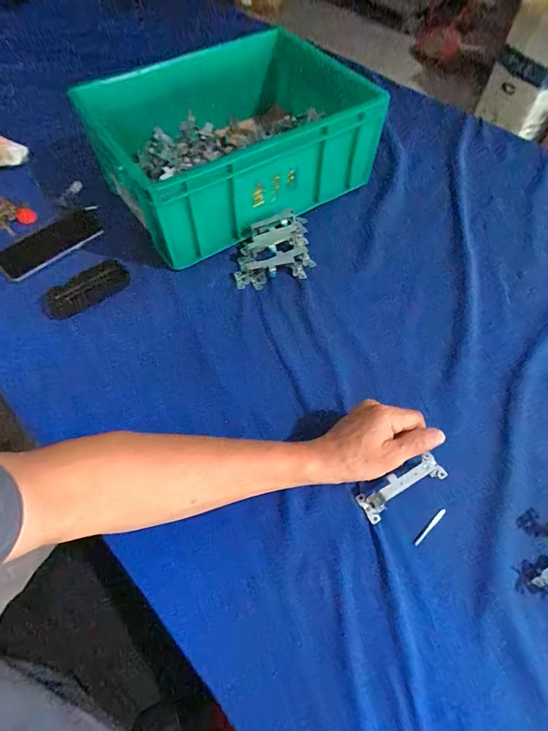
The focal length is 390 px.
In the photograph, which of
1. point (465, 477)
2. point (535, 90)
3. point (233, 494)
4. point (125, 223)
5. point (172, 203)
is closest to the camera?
point (233, 494)

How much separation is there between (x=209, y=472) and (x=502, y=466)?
33.9cm

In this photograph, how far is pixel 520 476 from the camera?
0.45 metres

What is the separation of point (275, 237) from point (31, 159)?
0.49m

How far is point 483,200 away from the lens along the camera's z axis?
0.70 meters

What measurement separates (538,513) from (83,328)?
2.084 feet

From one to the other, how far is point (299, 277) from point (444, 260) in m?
0.23

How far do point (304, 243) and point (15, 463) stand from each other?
19.35 inches

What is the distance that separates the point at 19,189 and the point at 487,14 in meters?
2.54

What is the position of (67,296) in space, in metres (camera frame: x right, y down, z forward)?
(-0.301, -0.101, 0.576)

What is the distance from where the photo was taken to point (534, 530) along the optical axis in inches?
16.39

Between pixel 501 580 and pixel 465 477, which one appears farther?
pixel 465 477

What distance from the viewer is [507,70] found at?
67.65 inches

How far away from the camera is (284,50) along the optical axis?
70.0 centimetres

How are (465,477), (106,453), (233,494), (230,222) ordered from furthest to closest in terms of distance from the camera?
(230,222) → (465,477) → (233,494) → (106,453)

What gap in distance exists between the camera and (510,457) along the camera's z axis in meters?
0.46

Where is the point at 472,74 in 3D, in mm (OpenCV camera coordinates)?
(1096, -1606, 2176)

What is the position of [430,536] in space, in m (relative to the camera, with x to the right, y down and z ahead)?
(0.165, 0.180, 0.417)

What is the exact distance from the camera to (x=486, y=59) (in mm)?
2164

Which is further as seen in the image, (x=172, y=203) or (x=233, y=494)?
(x=172, y=203)

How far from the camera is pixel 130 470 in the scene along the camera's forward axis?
33.0 centimetres

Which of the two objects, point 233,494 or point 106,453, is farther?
point 233,494

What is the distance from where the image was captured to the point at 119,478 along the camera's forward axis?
1.062ft
